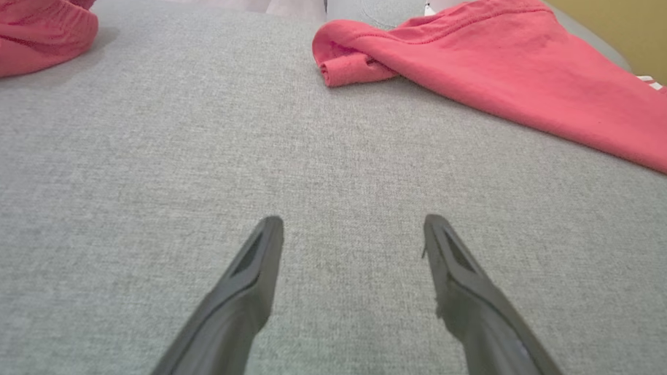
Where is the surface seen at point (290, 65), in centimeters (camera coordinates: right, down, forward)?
(-3.1, -8.9, 26.5)

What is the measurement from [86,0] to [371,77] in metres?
0.211

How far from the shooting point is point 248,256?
0.289 feet

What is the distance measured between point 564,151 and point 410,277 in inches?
6.13

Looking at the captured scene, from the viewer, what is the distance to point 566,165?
215 millimetres

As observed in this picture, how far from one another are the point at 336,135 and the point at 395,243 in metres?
0.078

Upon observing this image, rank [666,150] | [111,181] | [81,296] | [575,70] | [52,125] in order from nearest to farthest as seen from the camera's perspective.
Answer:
[81,296] → [111,181] → [52,125] → [666,150] → [575,70]

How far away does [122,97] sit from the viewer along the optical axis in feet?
0.679

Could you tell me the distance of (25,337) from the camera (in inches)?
4.50

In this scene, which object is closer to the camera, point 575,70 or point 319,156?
point 319,156

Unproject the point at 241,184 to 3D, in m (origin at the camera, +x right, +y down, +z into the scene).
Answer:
(-0.043, -0.001, 0.170)

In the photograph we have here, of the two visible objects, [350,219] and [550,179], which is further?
[550,179]

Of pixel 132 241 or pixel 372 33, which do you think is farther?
pixel 372 33

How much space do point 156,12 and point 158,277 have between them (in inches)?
11.29

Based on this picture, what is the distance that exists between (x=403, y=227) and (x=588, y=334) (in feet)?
0.292

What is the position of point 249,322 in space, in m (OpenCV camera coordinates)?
(-0.018, 0.030, 0.079)

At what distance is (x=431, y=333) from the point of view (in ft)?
0.434

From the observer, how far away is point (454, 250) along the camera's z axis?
9.0cm

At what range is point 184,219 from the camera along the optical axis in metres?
0.152

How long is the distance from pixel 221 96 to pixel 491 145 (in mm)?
169

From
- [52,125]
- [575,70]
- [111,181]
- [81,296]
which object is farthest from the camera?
[575,70]

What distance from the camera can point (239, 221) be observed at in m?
0.155

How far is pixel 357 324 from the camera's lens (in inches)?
5.16
